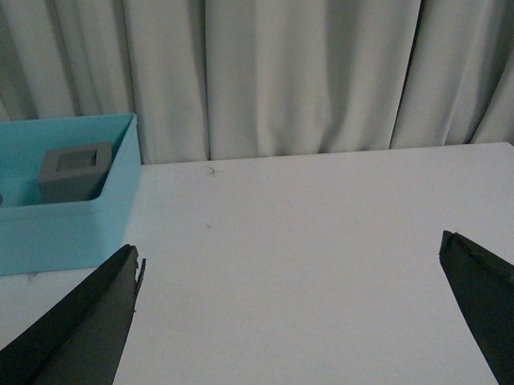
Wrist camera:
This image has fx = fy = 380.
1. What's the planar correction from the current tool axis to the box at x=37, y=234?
left: 23.6 centimeters, then down: 20.4 centimeters
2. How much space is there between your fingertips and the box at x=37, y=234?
39.3 centimeters
